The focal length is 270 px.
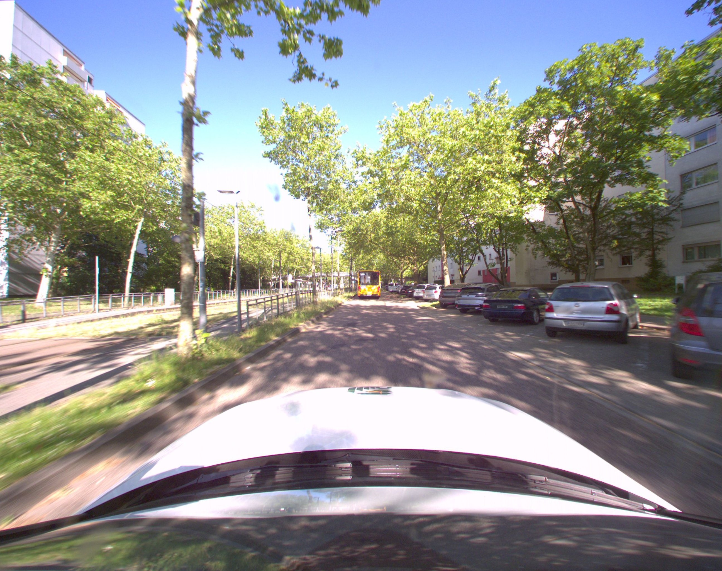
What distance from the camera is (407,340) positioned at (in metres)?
7.36

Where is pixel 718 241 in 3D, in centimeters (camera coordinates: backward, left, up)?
(-1937, -2528, 301)

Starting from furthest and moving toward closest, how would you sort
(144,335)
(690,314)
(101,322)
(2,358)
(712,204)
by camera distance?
(712,204), (101,322), (144,335), (2,358), (690,314)

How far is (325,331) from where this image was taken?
29.3ft

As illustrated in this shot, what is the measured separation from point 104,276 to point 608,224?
6110cm

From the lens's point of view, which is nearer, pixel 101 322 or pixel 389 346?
pixel 389 346

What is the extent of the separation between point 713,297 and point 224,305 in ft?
81.4

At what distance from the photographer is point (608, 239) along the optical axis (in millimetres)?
25500

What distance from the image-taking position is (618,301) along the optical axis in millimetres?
6363

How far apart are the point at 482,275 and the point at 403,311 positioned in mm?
41908

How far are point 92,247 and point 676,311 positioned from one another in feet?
189

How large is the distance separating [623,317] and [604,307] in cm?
41

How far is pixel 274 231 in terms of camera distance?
3975cm

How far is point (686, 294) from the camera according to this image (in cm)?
475

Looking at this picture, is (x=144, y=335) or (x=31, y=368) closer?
(x=31, y=368)

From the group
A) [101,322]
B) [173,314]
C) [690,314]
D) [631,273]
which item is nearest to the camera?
[690,314]

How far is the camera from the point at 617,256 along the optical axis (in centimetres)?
2643

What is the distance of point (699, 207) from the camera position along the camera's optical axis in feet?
66.8

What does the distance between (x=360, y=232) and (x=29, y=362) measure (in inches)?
1133

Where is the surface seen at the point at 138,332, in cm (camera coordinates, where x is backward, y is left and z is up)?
(-910, 769, -161)

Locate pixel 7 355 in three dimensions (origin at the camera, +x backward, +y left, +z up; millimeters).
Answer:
(-6389, 8487, -1667)

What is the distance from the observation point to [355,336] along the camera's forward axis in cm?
814

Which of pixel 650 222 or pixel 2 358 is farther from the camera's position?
pixel 650 222
